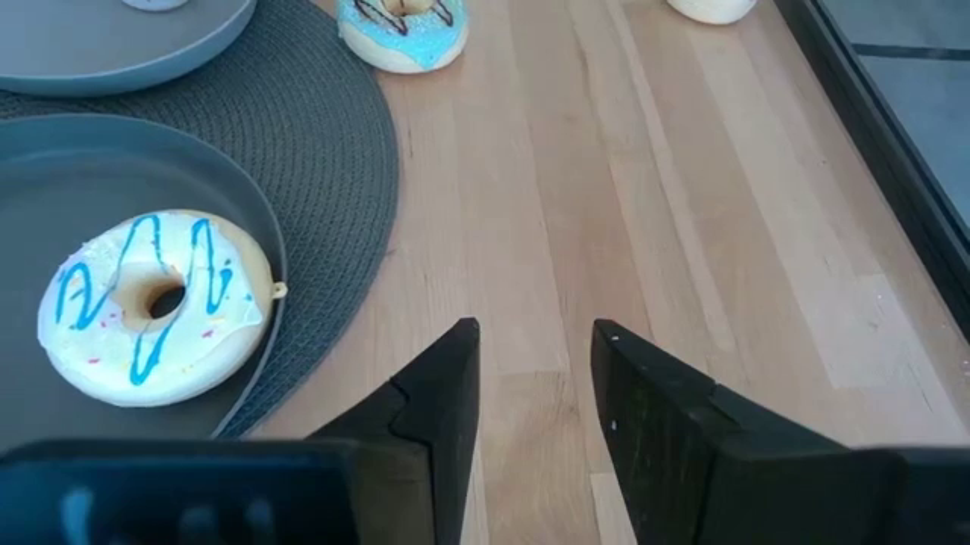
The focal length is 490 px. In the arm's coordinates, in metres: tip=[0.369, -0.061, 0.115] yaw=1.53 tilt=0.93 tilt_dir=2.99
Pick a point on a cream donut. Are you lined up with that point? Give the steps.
Cream donut: pixel (140, 361)
Spot straight below the gripper: (467, 461)
Gap right in the image: about -0.125 m
Gap up in the image: about 0.023 m
Image right, in the arm's axes = (cos(yaw), sin(yaw)) = (cos(1.53), sin(1.53)) = (0.041, 0.999)
Image up, in the arm's axes = (-sin(yaw), cos(yaw)) = (-0.999, 0.041)
Move = gap right * image right + gap up * image up = -0.125 * (0.041, 0.999) + 0.023 * (-0.999, 0.041) = (-0.028, -0.124) m
Goal = tip + move = (0.369, -0.061) + (-0.028, -0.124) = (0.341, -0.185) m
Length of the move = sqrt((-0.028)^2 + (-0.124)^2) = 0.127 m
Lined up (within 0.02 m)? 0.127 >= 0.02, so no
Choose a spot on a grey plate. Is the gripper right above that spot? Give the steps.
Grey plate: pixel (96, 168)
Spot straight below the gripper: (467, 461)
Gap right in the image: about -0.193 m
Gap up in the image: about 0.130 m
Image right, in the arm's axes = (cos(yaw), sin(yaw)) = (cos(1.53), sin(1.53)) = (0.041, 0.999)
Image up, in the arm's axes = (-sin(yaw), cos(yaw)) = (-0.999, 0.041)
Move = gap right * image right + gap up * image up = -0.193 * (0.041, 0.999) + 0.130 * (-0.999, 0.041) = (-0.138, -0.187) m
Goal = tip + move = (0.369, -0.061) + (-0.138, -0.187) = (0.231, -0.248) m
Length of the move = sqrt((-0.138)^2 + (-0.187)^2) = 0.232 m
Lined up (within 0.02 m)? 0.232 >= 0.02, so no
